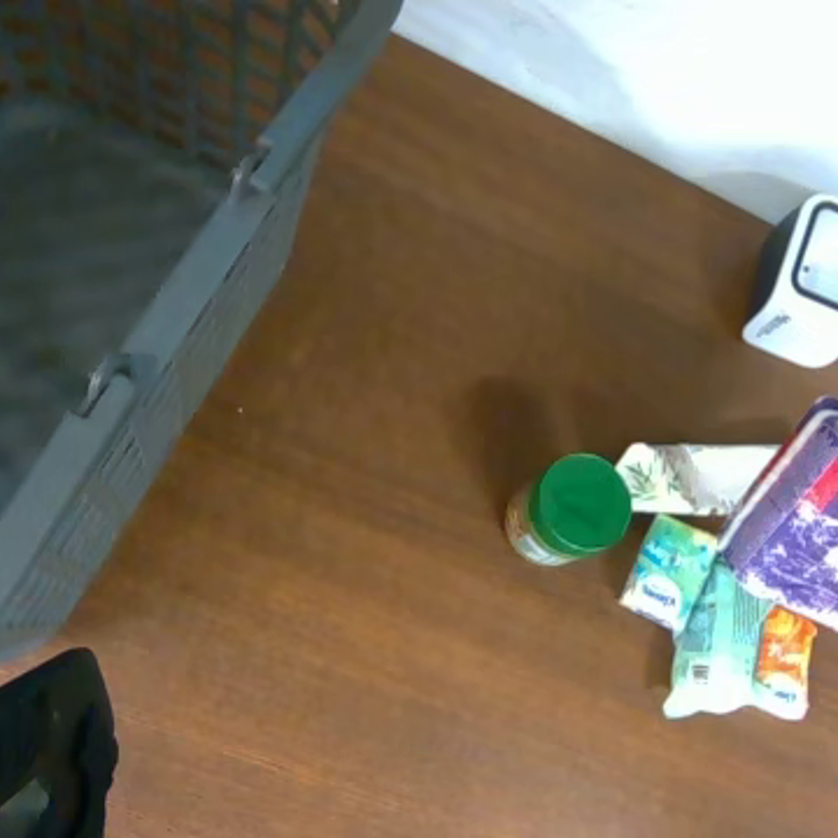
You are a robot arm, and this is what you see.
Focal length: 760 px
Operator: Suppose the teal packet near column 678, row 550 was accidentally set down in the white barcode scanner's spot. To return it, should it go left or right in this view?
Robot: Left
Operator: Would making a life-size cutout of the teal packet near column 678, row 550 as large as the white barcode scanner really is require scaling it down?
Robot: No
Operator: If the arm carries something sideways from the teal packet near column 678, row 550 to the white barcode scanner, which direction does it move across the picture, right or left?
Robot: Right
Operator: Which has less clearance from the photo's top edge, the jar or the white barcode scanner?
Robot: The white barcode scanner
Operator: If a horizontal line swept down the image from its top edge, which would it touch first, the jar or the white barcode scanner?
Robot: The white barcode scanner
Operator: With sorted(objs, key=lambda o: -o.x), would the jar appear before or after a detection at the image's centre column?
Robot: Before
